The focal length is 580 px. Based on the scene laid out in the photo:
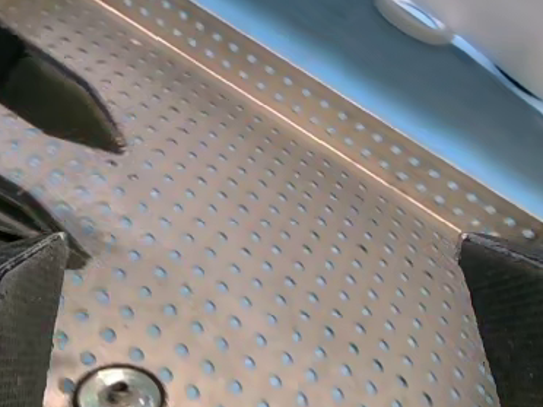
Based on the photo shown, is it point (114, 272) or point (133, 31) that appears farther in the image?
point (133, 31)

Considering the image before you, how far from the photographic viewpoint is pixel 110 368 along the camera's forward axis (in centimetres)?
21.4

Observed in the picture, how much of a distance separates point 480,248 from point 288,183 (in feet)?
0.918

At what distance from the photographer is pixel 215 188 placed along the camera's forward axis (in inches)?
13.42

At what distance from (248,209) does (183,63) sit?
136mm

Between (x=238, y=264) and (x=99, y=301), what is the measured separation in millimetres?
82

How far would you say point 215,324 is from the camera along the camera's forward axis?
0.912ft

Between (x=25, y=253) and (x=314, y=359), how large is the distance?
227 millimetres

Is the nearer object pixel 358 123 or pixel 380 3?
pixel 358 123

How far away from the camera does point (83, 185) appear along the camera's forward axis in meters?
0.296

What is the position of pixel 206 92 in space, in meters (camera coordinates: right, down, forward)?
(-0.046, -0.078, 0.402)

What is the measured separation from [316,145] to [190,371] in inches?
8.39

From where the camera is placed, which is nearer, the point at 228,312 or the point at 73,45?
the point at 228,312

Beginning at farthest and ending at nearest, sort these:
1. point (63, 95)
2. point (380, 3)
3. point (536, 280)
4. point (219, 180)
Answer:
point (380, 3), point (219, 180), point (63, 95), point (536, 280)

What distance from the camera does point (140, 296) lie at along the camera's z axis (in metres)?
0.268

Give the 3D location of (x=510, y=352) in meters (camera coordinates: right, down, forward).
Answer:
(0.035, 0.022, 0.091)

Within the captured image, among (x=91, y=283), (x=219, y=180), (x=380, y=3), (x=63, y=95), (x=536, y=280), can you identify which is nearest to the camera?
(x=536, y=280)

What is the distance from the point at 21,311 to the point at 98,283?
0.192 metres

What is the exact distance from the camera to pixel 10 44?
19.6 centimetres

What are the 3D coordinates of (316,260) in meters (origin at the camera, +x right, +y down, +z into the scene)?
(0.025, 0.033, 0.341)

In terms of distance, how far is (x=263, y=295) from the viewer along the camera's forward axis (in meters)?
0.304

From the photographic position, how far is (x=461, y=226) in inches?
16.84

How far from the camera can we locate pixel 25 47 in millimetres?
198
